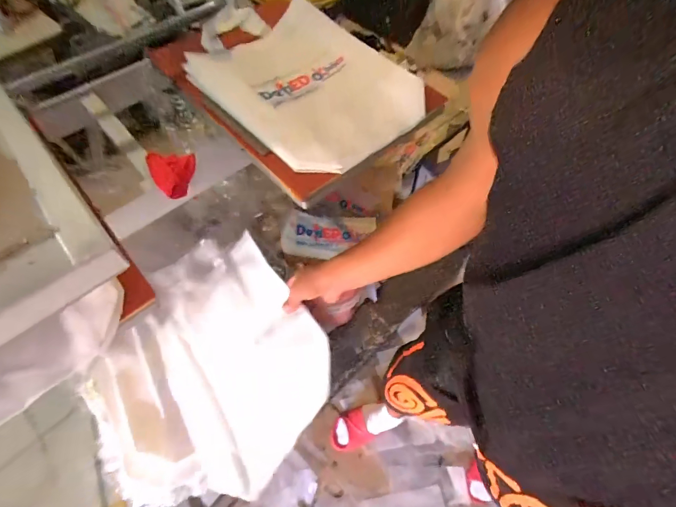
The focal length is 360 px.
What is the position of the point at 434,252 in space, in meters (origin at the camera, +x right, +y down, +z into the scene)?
(0.136, -0.001, 0.513)

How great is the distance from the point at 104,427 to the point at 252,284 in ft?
1.546

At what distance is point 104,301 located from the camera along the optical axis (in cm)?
49.6

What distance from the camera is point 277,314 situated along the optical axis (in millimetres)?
652

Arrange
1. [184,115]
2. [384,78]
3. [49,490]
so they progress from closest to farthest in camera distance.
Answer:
[384,78], [184,115], [49,490]

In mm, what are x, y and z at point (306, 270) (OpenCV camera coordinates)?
(-55, 29, 621)

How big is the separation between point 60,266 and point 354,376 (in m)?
1.088

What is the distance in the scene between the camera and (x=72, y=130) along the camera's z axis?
3.326 feet

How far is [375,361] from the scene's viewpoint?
1356mm

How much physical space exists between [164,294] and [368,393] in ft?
2.667

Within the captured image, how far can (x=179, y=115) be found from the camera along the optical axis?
99.5cm

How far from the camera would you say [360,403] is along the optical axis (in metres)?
1.341

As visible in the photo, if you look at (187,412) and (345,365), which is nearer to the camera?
(187,412)

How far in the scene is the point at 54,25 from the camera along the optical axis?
39.94 inches

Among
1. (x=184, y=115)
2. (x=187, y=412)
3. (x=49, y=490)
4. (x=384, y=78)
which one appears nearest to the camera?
(x=187, y=412)

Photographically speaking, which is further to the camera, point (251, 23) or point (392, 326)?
point (392, 326)

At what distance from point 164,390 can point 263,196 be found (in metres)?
0.646

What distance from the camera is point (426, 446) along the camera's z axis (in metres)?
1.255

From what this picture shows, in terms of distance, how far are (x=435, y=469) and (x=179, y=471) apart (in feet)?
2.768

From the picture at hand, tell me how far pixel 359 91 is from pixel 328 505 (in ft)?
4.010

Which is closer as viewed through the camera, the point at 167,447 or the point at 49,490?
the point at 167,447

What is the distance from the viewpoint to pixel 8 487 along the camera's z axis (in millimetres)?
1096

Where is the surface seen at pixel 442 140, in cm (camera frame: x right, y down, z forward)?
(40.2, -43.4, 140.1)
